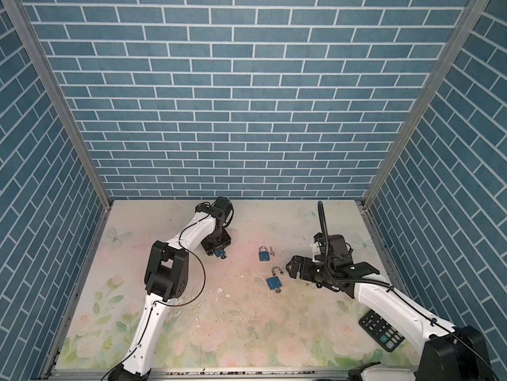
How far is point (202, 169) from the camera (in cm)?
113.3
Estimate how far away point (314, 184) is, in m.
1.199
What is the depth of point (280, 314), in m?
0.909
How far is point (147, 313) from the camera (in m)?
0.665
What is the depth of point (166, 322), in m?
0.894
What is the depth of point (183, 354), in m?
0.828
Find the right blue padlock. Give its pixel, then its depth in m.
(274, 282), 0.973 m
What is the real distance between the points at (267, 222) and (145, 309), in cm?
65.7
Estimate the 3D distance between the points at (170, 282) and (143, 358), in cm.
19.2
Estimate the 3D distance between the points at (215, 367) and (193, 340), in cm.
10.5
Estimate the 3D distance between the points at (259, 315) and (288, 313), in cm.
9.9
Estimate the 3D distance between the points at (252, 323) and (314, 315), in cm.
21.3
